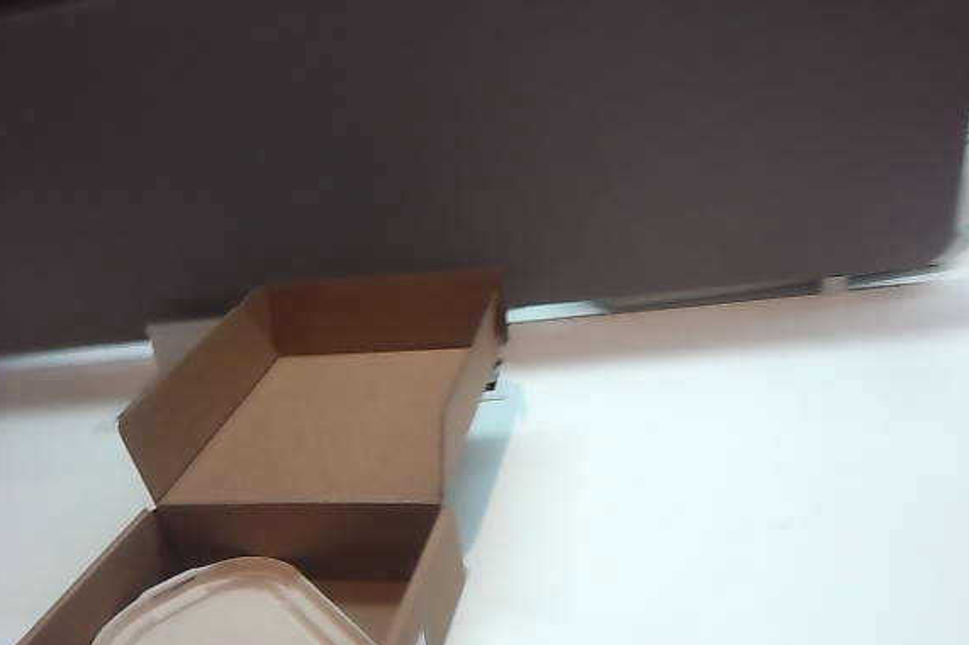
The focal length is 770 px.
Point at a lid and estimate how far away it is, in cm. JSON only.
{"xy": [333, 391], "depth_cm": 58.4}
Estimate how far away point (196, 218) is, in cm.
75.6
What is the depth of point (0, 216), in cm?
77.5
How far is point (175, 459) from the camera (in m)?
0.520
